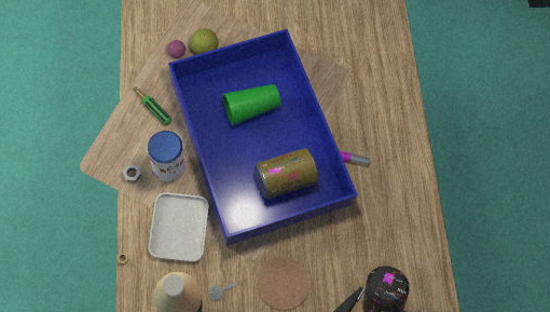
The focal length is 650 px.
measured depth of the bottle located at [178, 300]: 3 feet.
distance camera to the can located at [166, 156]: 4 feet.
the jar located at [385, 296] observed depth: 4 feet.
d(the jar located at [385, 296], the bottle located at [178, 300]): 1 foot.
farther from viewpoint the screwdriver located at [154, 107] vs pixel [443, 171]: Pixel [443, 171].
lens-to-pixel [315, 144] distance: 4 feet.
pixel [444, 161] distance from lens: 7 feet.
